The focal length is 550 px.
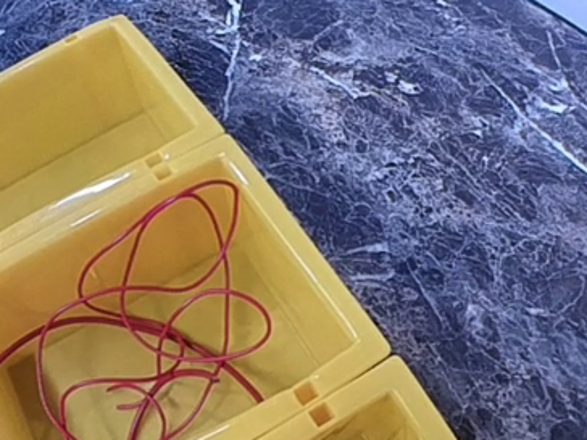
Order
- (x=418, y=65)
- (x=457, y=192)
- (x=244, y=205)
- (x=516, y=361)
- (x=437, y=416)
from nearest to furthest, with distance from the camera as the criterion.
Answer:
1. (x=437, y=416)
2. (x=244, y=205)
3. (x=516, y=361)
4. (x=457, y=192)
5. (x=418, y=65)

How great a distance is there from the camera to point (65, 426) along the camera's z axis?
24.4cm

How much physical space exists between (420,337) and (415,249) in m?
0.051

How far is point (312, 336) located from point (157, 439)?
3.50 inches

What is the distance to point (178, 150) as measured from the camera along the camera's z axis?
0.239 metres

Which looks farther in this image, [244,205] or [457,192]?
[457,192]

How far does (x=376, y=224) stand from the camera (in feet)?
1.017

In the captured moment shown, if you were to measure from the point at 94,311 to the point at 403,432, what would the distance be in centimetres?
16.5

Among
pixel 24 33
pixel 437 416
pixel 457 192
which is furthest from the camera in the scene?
pixel 24 33

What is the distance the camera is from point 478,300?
28.4 centimetres

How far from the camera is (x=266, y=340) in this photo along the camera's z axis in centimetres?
27.0

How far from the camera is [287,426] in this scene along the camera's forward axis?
0.176m

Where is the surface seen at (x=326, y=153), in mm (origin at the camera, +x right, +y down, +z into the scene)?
(20, -40, 337)

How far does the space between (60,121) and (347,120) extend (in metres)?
0.180

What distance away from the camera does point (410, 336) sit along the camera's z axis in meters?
0.275

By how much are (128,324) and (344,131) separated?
17.8 cm

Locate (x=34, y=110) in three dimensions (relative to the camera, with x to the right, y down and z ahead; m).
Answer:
(-0.151, -0.067, 0.297)

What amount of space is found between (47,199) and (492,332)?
271mm

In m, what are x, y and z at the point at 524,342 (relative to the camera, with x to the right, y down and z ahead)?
(0.124, 0.062, 0.271)

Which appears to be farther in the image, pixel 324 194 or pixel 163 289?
pixel 324 194

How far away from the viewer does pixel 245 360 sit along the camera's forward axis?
266 mm

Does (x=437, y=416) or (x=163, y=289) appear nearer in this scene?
(x=437, y=416)

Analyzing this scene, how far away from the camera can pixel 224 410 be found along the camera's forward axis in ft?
0.825
